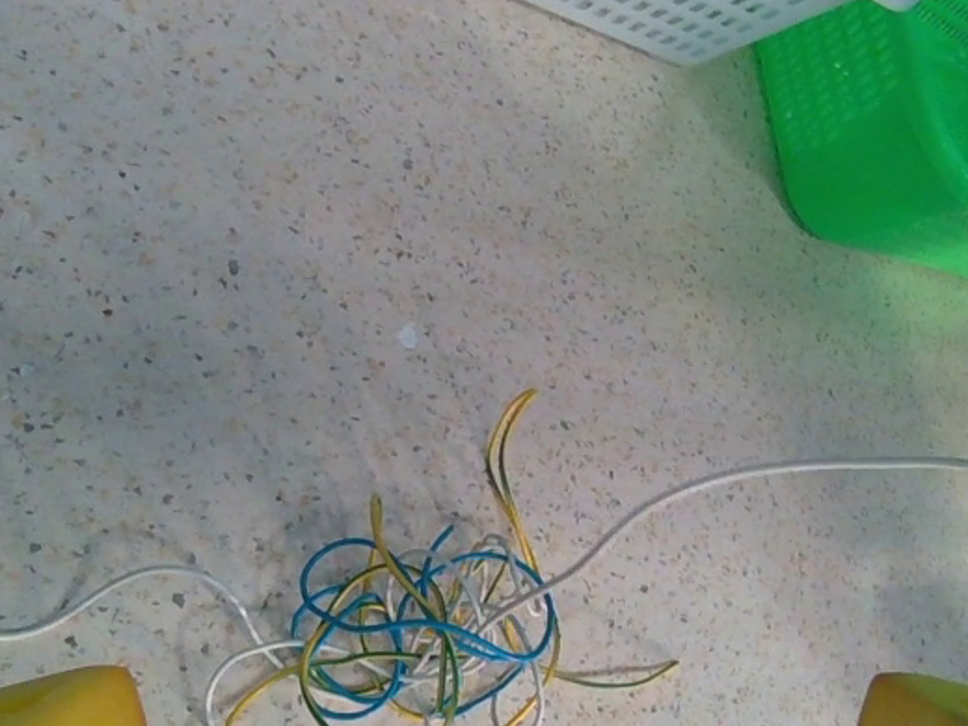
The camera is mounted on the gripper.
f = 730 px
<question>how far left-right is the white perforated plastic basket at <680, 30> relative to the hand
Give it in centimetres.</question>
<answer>right 8.4</answer>
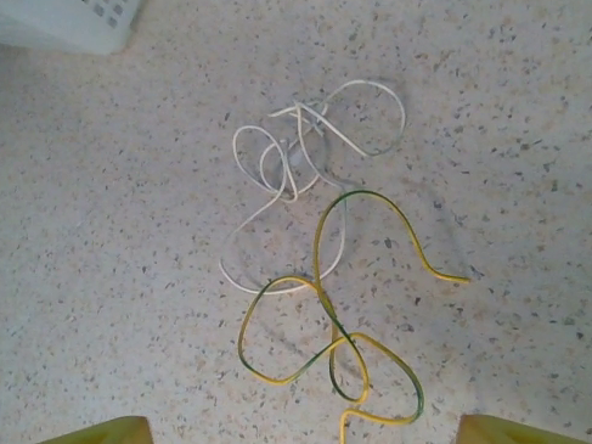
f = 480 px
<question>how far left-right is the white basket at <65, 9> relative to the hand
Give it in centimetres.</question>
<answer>left 15.4</answer>
